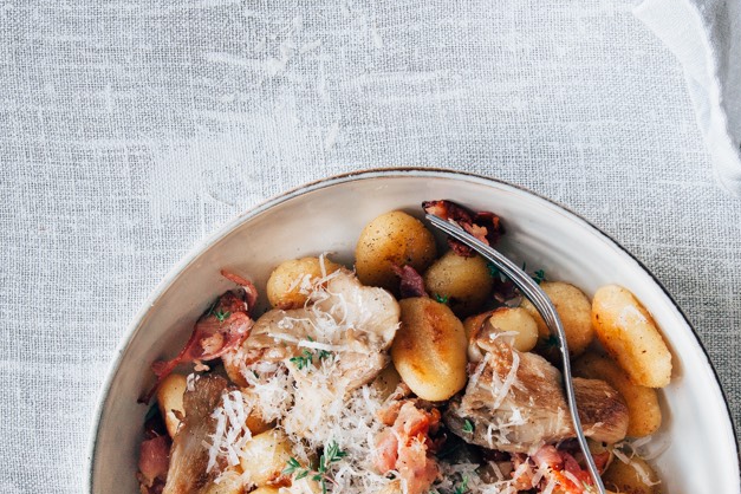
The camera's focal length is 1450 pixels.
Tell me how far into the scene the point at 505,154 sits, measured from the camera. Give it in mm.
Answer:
478
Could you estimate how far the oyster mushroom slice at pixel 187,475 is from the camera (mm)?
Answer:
446
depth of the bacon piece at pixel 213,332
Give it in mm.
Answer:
455
